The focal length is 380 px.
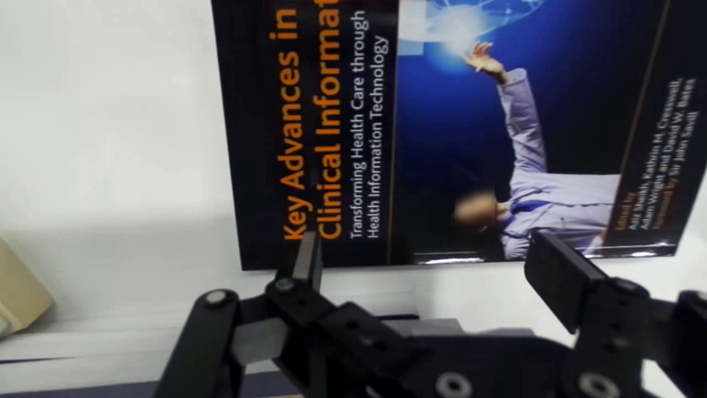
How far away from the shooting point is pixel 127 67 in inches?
6.54

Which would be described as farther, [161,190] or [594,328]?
[161,190]

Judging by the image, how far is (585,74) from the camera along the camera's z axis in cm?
16.5

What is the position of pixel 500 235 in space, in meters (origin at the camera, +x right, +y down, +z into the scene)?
(0.077, 0.019, 0.191)

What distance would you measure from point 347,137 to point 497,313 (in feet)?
0.464

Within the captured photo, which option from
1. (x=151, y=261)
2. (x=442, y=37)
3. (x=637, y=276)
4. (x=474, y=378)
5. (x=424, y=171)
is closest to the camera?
(x=474, y=378)

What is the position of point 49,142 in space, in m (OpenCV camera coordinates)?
(-0.138, -0.026, 0.176)

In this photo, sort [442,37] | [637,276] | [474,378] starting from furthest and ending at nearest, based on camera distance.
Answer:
[637,276]
[442,37]
[474,378]

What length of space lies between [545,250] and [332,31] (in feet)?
0.392

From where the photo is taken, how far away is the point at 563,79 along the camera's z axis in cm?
16.5

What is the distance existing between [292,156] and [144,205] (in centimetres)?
8.2

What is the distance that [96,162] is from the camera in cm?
18.0

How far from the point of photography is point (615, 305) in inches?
3.89

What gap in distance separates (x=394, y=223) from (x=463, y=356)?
106 millimetres

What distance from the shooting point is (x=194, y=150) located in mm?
180

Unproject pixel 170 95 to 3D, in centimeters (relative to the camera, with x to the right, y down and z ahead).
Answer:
(-8.0, -4.6, 17.1)

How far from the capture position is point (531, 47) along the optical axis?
0.522 ft

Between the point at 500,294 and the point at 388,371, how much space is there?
0.545 feet

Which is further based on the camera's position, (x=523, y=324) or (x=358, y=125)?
(x=523, y=324)

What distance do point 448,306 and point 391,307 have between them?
0.033 m

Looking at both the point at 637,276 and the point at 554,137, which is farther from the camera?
the point at 637,276

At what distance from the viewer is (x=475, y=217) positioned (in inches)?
7.34

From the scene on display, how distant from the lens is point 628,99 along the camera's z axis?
0.170m
